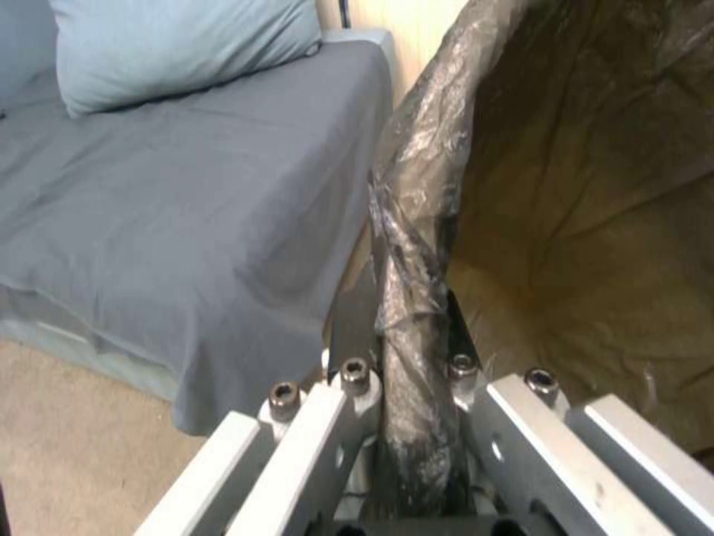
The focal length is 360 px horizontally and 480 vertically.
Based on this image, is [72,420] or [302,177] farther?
[72,420]

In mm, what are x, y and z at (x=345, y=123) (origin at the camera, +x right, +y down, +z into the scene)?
(-17, -215, 706)

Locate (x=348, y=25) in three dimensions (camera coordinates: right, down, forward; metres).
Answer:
(-0.016, -0.528, 1.034)

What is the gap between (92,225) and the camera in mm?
574

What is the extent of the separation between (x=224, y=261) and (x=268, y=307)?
76mm

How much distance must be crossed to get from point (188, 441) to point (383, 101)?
0.699 m

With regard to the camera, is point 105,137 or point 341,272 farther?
point 105,137

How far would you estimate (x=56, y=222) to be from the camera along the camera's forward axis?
1.974 feet

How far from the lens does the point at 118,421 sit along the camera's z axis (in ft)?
2.485

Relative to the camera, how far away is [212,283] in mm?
452

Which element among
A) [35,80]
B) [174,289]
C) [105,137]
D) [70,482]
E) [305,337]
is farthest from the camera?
[35,80]

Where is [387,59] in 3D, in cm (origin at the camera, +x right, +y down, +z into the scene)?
(8.7, -40.8, 93.0)

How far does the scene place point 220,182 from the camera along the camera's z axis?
0.590 meters

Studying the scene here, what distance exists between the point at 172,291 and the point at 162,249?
82 millimetres

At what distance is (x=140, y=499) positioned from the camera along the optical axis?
650mm

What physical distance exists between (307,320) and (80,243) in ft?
1.170

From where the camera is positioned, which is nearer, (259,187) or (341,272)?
(259,187)

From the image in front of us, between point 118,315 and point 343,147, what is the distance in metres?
0.423

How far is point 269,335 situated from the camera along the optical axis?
49.5 cm

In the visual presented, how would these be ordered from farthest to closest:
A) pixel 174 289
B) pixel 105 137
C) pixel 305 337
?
pixel 105 137 > pixel 305 337 > pixel 174 289

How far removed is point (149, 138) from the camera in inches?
30.09

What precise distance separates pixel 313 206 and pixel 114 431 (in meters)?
0.557

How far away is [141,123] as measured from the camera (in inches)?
32.69
